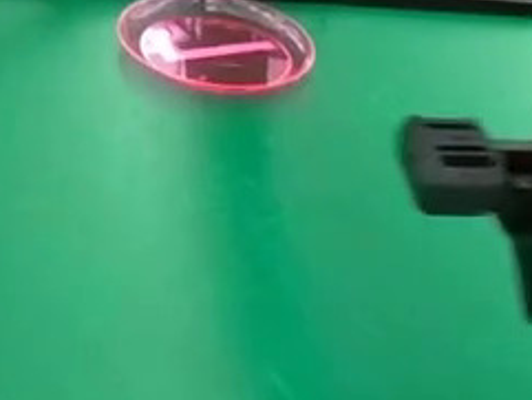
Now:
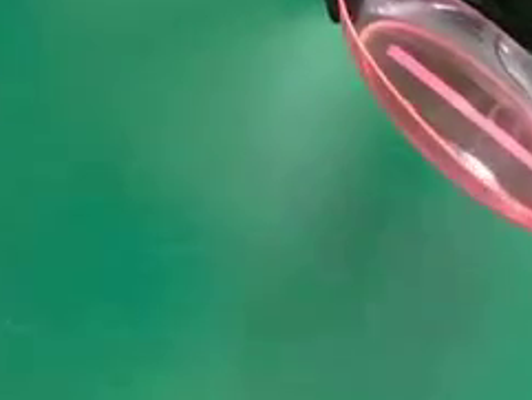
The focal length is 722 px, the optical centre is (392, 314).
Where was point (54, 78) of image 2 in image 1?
out of view
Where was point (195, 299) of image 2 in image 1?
[51, 228]
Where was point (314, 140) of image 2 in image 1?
[104, 110]
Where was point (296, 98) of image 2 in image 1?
[81, 87]
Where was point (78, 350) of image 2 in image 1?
out of view
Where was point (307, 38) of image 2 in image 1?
[76, 44]
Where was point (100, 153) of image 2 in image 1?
out of view
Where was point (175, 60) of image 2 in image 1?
out of view
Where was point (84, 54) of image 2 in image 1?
out of view
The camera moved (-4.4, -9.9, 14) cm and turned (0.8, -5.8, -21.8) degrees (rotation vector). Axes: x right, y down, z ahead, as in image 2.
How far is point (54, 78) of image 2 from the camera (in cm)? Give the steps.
Match in image 1: out of view, so can't triangulate
Depth by eye ≈ 32.5 cm
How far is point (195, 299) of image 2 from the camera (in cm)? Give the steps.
Match in image 1: (51, 228)
Lens distortion: small
With the camera's turn undone = (51, 228) rotated by (-0.8, 5.8, 21.8) degrees = (187, 139)
Shift in y = 139 − 299 = -160 px
Pixels from centre = 139 − 314 = -175 px
Depth = (focal length × move down − pixels from centre × move ahead) ÷ shift = (722 × (-9.9) − (-175) × 14) ÷ (-160) = (-7147.8 − (-2450)) ÷ (-160) = -4697.8 ÷ (-160) = 29.4 cm
